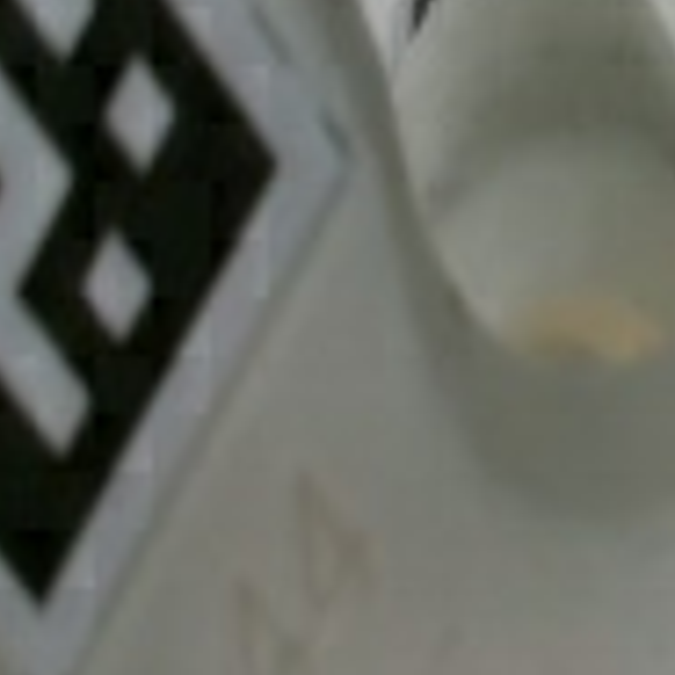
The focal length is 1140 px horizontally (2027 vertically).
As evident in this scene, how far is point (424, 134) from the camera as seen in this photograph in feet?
0.41

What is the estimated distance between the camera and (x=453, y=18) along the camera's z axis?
134 millimetres

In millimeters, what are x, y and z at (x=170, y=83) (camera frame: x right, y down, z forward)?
(-8, -7, 59)

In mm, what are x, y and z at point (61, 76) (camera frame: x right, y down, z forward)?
(-14, -7, 60)

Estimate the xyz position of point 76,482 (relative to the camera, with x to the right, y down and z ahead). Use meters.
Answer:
(-0.014, 0.004, 0.065)

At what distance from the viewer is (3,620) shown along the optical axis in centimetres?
6.8

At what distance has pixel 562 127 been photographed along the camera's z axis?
0.10m

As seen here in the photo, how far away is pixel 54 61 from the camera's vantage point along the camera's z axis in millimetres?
59

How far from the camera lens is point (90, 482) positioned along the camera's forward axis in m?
0.07

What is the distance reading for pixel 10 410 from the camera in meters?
0.06

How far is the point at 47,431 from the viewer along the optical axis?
2.54 inches

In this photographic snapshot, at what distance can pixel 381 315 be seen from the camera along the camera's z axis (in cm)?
6.2
